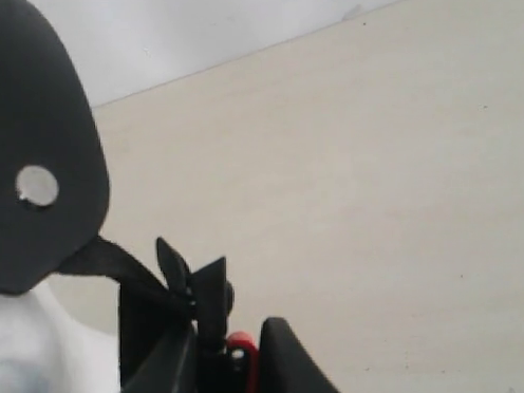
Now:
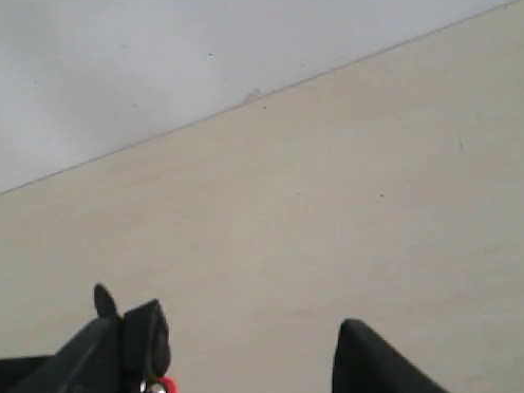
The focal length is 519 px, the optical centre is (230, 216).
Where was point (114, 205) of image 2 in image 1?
[197, 121]
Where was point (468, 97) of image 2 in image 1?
out of view
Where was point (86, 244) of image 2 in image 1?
[168, 155]
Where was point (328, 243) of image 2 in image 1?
[413, 153]
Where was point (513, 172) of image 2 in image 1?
out of view
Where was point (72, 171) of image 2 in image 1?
[156, 91]
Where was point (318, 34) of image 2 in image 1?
out of view
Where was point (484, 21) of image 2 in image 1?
out of view
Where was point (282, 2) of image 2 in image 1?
out of view
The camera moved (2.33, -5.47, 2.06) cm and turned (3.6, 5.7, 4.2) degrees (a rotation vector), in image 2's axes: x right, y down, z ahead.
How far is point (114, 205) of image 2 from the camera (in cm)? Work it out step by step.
Match in image 1: (197, 121)
Lens distortion: small
Without the rotation = (197, 121) rotated by (-3.6, -5.7, -4.2) degrees = (140, 158)
Disparity in y = 158 - 205 = -47 px
Pixels from centre = 158 - 216 = -58 px
Depth = (focal length × move down - pixels from centre × move ahead) / disparity = (519 × (-5.47) - (-58) × 2.06) / (-47) = (-2838.93 - (-119.48)) / (-47) = -2719.45 / (-47) = 57.9 cm
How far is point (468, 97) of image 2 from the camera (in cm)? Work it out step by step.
Match in image 1: out of view, so can't triangulate
Depth ≈ 42.8 cm
